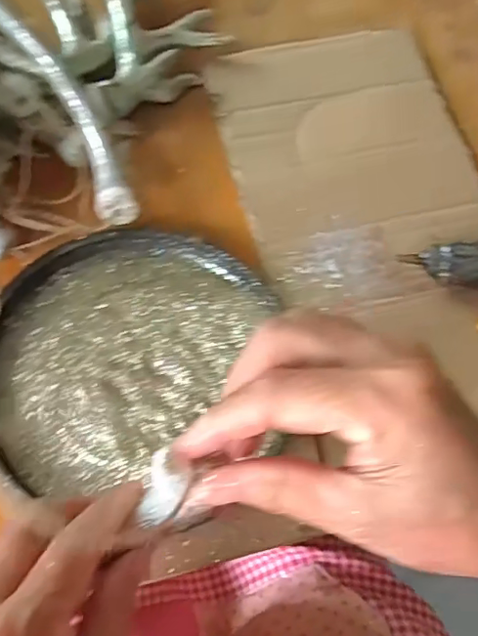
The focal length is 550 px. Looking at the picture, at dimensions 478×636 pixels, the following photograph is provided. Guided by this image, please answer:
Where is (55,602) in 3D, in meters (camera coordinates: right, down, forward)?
(-0.065, 0.101, 0.183)

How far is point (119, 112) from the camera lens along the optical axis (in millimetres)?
503

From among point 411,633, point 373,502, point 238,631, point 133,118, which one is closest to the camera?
point 373,502

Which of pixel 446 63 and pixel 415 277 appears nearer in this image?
pixel 415 277

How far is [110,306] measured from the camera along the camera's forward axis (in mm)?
430

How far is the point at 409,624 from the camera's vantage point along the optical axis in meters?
0.413

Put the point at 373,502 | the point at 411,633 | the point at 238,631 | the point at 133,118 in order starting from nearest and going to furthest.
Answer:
the point at 373,502 < the point at 411,633 < the point at 238,631 < the point at 133,118

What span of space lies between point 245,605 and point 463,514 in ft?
1.177

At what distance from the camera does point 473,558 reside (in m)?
0.175

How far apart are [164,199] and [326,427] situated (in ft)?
1.127

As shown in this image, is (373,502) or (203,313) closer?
(373,502)

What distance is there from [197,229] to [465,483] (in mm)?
340

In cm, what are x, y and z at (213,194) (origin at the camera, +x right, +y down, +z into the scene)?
(-2.2, -10.4, 48.6)

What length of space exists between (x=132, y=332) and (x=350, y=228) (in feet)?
0.663

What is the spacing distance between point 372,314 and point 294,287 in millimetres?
65

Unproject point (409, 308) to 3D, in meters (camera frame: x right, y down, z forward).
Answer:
(0.136, -0.007, 0.443)

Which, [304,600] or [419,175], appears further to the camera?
[419,175]

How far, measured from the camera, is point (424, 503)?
0.551ft

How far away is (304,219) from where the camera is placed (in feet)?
1.573

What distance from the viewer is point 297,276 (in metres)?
0.451

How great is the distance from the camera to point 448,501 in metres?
0.167

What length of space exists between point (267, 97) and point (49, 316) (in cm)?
27.6

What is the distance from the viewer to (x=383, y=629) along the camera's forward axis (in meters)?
0.409
